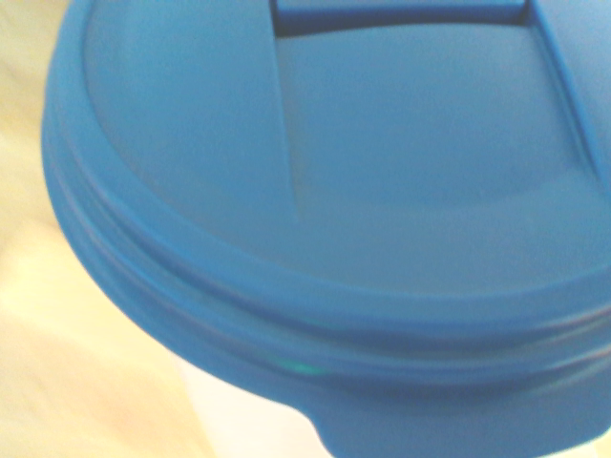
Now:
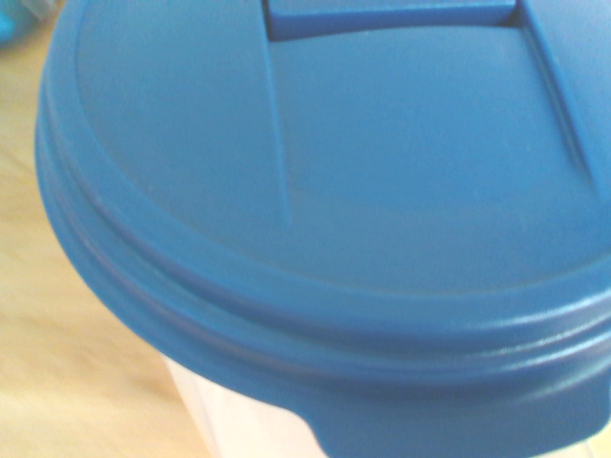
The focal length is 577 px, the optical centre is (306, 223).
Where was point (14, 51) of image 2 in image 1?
out of view
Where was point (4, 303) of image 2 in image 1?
[7, 37]
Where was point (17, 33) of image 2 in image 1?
out of view
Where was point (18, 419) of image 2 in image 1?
out of view
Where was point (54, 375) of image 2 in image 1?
[30, 107]
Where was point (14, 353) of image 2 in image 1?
[3, 79]
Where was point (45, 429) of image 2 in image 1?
[9, 145]
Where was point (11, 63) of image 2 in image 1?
out of view
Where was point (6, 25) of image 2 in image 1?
out of view
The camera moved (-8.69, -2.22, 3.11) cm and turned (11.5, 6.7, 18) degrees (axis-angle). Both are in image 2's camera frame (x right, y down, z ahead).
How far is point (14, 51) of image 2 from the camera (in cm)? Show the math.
Match in image 1: out of view, so can't triangulate
Depth by eye: about 46.1 cm
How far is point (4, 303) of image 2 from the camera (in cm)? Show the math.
Match in image 1: (7, 37)
Lens distortion: small
Without the rotation = (7, 37) rotated by (-11.5, -6.7, -18) degrees = (-102, 263)
Disparity in x = -102 - 4 = -106 px
Pixels from centre = -102 - 306 = -408 px
Depth = (focal length * move right - pixels from centre * move ahead) / disparity = (577 * (-8.69) - (-408) * 3.11) / (-106) = (-5014.13 - (-1268.88)) / (-106) = -3745.25 / (-106) = 35.3 cm
